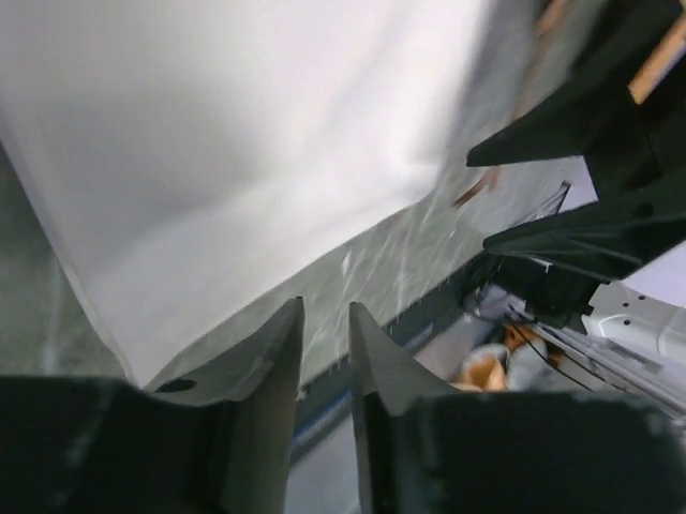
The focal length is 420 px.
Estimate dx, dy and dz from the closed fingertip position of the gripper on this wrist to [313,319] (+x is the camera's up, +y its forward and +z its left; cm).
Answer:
(-2.7, 16.2, 1.5)

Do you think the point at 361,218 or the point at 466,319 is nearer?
the point at 361,218

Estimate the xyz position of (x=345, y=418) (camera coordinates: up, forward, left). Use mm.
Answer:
(-174, 460, -5)

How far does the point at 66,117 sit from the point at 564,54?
0.47m

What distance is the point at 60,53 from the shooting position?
12.0 cm

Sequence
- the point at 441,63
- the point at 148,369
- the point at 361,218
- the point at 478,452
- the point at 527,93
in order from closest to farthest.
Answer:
the point at 478,452 < the point at 148,369 < the point at 441,63 < the point at 361,218 < the point at 527,93

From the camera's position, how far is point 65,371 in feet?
0.57

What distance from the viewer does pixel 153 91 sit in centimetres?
14.1

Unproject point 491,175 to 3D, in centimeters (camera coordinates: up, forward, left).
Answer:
(9.0, 44.3, -15.9)

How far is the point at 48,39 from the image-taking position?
11.6cm

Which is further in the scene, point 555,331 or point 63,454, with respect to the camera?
point 555,331

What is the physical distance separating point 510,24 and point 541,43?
6.8 cm

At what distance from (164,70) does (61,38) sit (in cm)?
3.0

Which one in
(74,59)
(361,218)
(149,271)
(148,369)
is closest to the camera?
(74,59)

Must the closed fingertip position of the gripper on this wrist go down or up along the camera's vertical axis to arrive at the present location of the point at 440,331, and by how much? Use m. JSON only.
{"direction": "down", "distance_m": 0.082}

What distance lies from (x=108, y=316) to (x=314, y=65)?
0.469ft

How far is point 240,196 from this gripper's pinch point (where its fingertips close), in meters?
0.08

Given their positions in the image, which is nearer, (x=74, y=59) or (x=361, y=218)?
(x=74, y=59)

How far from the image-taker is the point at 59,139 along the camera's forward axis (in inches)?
5.12

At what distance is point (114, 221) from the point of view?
15.5 centimetres

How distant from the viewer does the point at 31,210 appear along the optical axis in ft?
0.44

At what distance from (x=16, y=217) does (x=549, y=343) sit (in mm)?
974

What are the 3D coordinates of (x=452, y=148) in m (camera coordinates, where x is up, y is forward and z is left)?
(0.092, 0.345, -0.092)

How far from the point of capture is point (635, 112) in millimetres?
231

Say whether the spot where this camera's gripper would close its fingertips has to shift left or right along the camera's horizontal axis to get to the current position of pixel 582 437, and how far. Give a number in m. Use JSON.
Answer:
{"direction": "right", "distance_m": 0.024}

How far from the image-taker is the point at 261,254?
0.23 metres

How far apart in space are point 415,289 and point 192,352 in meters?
0.27
